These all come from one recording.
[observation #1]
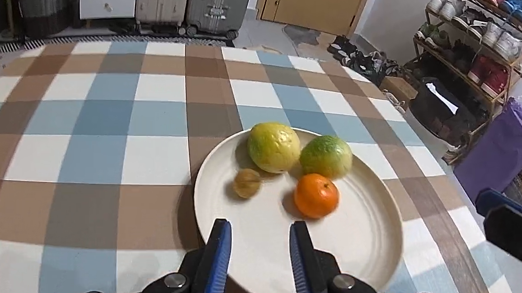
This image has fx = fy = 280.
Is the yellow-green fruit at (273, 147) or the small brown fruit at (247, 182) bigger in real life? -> the yellow-green fruit
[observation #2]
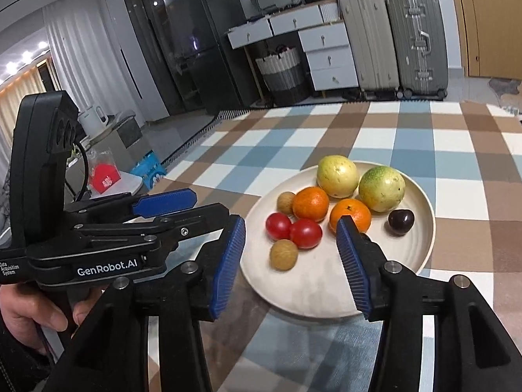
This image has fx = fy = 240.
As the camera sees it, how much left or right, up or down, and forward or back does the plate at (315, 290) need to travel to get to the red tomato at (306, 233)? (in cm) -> 0.7 cm to the left / 4.8 cm up / 2.7 cm forward
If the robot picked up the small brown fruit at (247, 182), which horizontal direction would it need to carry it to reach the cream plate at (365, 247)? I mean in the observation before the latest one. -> right
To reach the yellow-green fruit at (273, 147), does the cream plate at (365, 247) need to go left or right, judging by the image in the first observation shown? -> left
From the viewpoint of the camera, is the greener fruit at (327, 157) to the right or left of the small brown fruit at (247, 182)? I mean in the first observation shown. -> right
